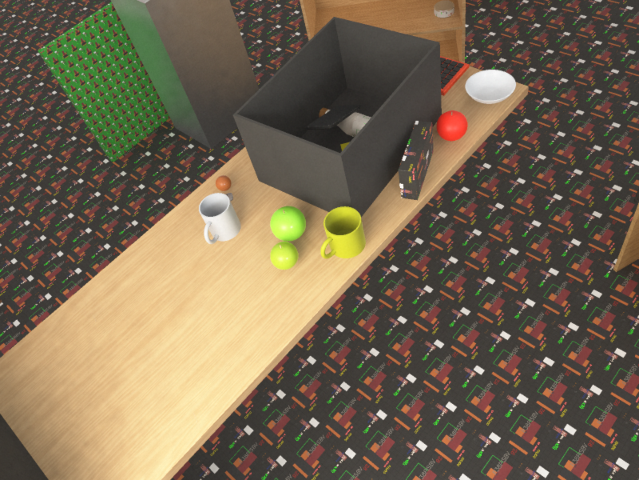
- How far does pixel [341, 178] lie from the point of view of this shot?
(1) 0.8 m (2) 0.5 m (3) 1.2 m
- (3)
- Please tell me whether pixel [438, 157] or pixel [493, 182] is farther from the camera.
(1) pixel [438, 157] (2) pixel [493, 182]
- (2)
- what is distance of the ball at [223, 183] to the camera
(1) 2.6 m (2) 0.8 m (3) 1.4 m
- (3)
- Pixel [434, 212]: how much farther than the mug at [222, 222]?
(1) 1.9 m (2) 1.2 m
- (2)
